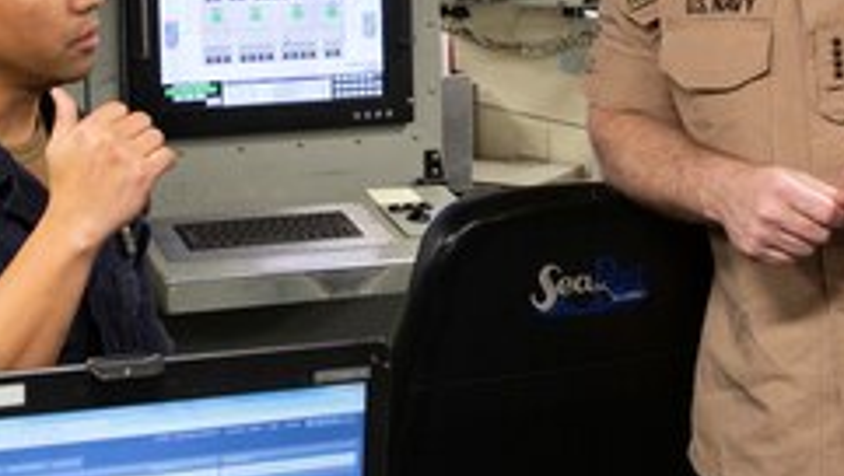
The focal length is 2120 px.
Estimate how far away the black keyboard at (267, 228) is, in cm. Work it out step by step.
Edges: (178, 238), (355, 222)
Physical span ≈ 35.7 cm
Apparent span = √((355 − 178)² + (238 − 222)²) = 178 px
Depth = focal length × physical span / apparent span = 2120 × 35.7 / 178 = 425.2 cm
